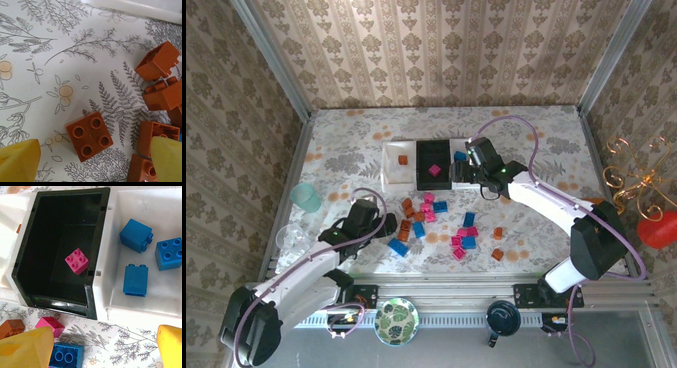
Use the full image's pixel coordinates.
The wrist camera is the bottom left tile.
Q1. Give the straight-line distance between the containers at (144, 316) and the tool tip.
A1. ~10.3 centimetres

